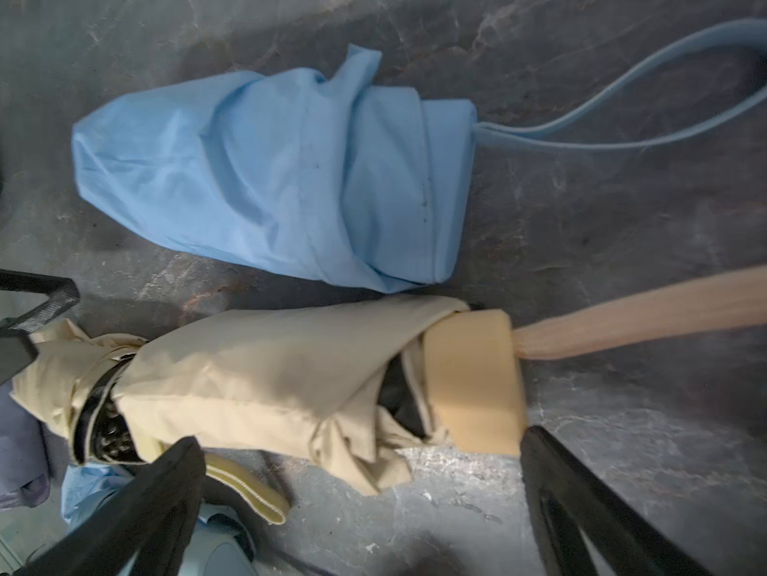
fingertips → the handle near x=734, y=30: 6.0 in
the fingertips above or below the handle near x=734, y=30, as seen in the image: below
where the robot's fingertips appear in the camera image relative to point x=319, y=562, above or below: above
